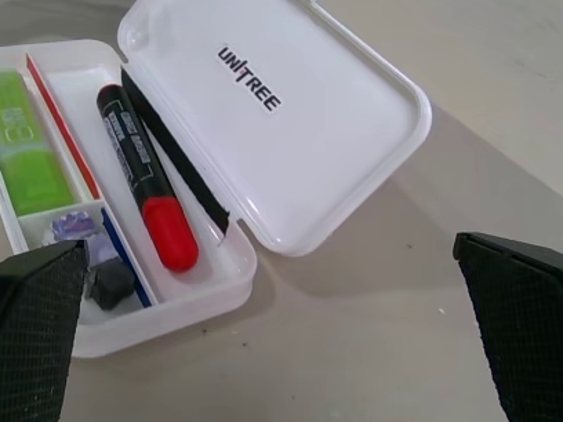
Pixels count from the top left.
Let me know whether the marker at (162,211) exceeds 0.03 meters in width. Reply YES or NO.
Answer: NO
From where this photo was taken, how far away is the marker at (162,211)? Give it in m. A rough figure will do.
Answer: 0.25 meters
